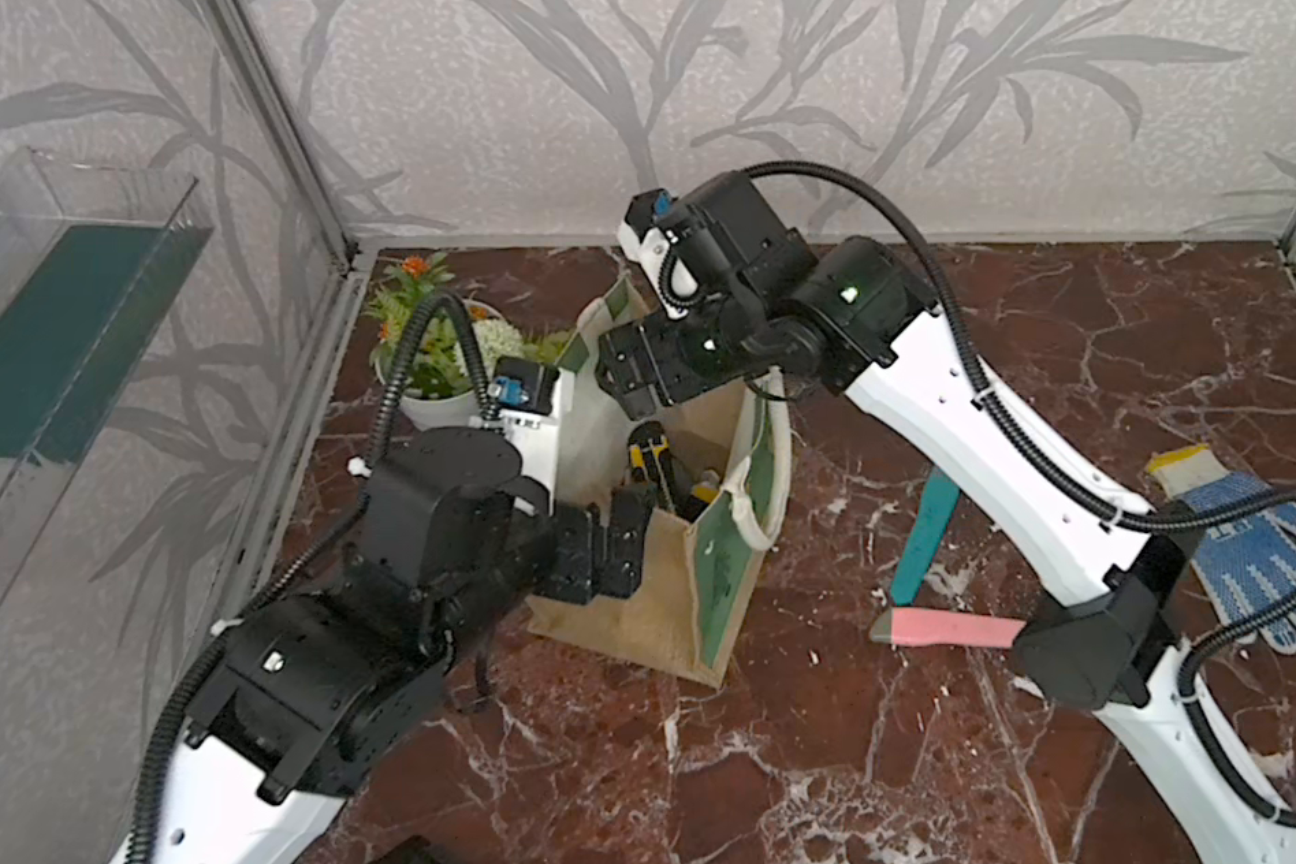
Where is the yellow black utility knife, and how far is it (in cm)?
(650, 447), 99.0 cm
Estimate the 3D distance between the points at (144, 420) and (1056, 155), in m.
0.989
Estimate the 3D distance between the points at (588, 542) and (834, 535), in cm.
42.9
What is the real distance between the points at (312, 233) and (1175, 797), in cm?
107.6
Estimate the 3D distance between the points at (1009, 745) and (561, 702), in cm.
38.7
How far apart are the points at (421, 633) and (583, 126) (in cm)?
76.3
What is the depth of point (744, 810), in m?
0.825
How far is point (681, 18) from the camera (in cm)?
104.7
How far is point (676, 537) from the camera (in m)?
0.713
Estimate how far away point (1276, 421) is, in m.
1.069
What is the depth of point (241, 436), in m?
1.069
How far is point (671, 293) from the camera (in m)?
0.695
